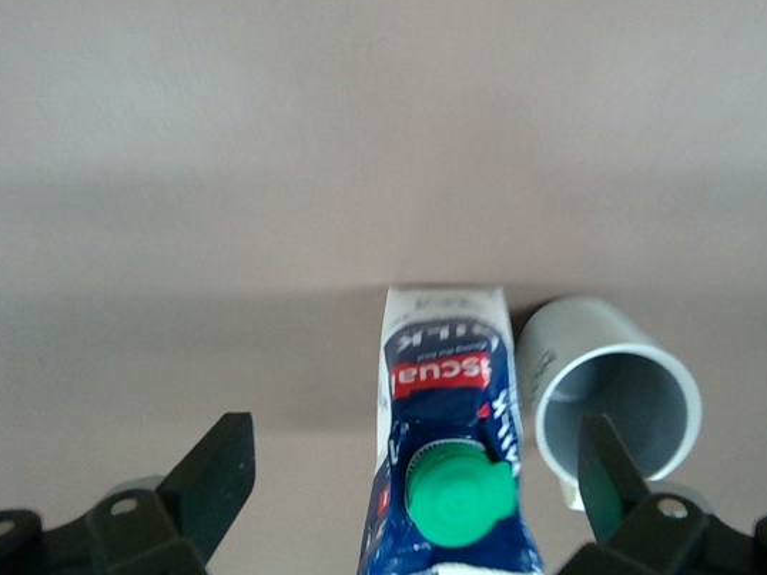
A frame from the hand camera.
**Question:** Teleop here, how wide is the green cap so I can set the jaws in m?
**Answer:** 0.035 m.

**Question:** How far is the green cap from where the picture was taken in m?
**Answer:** 0.172 m.

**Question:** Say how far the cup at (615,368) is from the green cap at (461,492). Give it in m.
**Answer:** 0.209 m.

